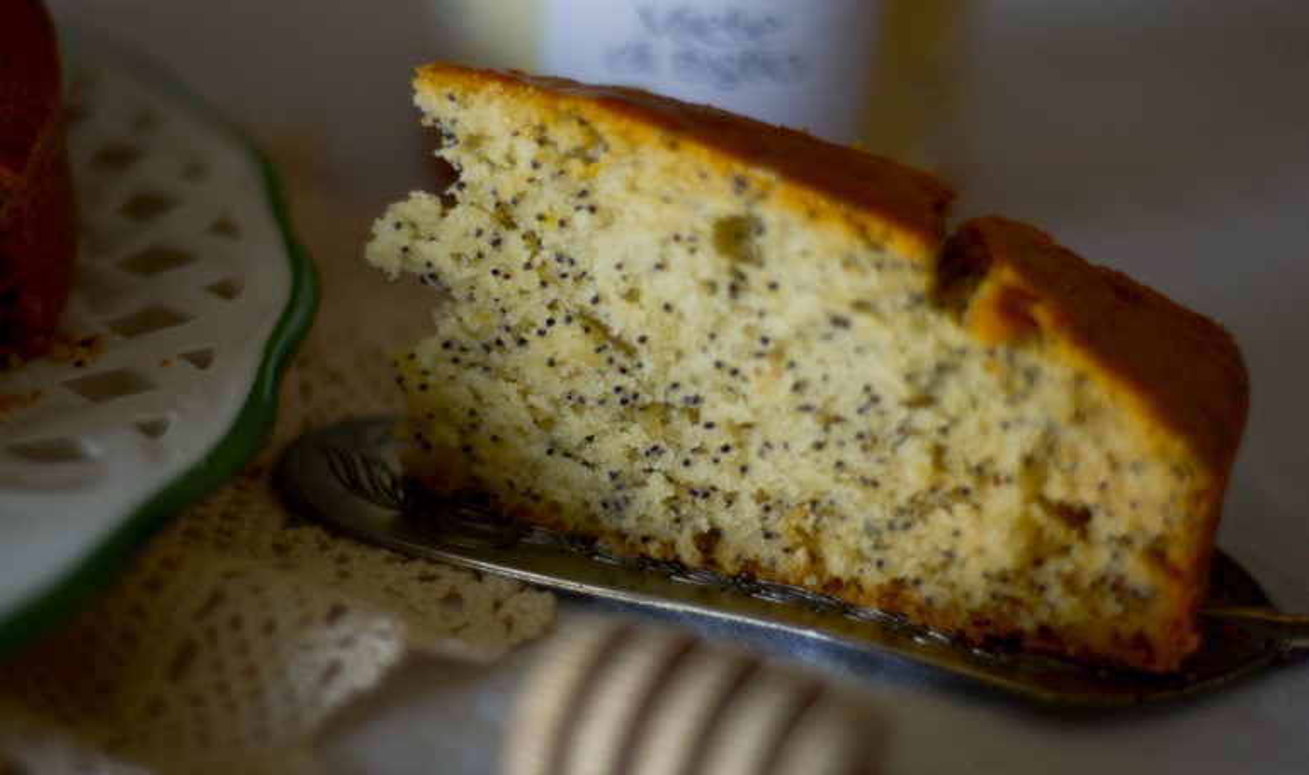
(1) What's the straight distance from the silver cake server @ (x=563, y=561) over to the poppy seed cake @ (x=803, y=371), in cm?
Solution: Around 4.3 centimetres, point to point.
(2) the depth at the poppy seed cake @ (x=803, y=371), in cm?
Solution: 26.4 centimetres from the camera.
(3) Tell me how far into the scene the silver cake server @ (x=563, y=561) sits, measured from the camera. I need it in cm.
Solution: Approximately 27.9 centimetres.
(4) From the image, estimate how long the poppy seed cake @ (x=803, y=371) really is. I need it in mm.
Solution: 112 millimetres end to end.
